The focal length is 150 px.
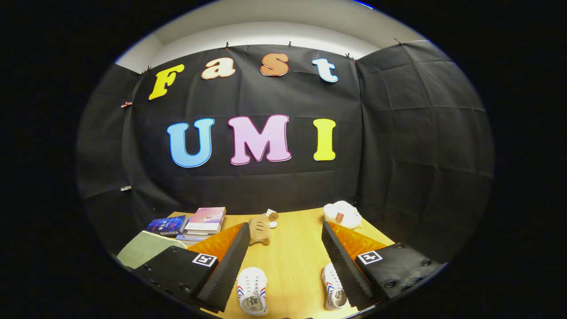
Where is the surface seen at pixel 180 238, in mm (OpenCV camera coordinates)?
(-480, 374, 433)

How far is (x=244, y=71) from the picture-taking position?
71.5cm

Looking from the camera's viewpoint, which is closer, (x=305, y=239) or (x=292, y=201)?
(x=305, y=239)

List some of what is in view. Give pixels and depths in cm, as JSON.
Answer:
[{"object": "bench", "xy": [292, 257], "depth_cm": 42.5}]

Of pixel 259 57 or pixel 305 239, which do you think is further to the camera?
pixel 259 57

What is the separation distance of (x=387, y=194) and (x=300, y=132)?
2.472 feet

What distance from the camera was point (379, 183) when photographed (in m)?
0.860

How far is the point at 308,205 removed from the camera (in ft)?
3.101

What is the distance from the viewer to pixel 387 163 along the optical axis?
2.618ft

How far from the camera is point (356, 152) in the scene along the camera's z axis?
97.7 centimetres

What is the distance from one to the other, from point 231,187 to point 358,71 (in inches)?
55.57

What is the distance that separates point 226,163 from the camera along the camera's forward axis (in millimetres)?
799

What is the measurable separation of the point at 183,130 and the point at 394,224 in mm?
1539

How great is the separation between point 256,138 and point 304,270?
769 millimetres

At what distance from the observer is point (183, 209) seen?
79.9 centimetres

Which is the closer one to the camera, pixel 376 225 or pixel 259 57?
pixel 259 57

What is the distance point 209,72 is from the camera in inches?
25.98

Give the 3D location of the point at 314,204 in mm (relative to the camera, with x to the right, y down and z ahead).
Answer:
(188, 306, 956)
